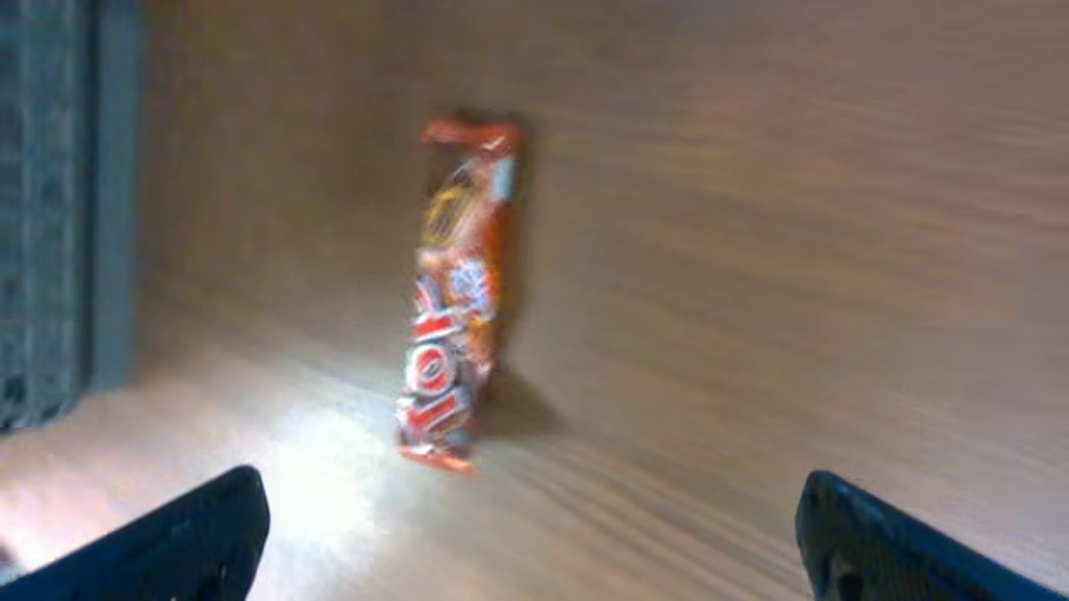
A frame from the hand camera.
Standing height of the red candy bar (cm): 3
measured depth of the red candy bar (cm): 26
